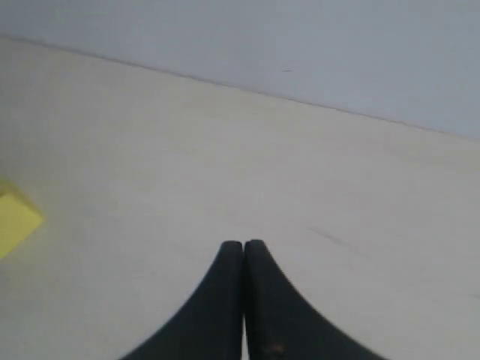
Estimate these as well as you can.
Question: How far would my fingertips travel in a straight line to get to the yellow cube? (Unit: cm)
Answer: approx. 32.8 centimeters

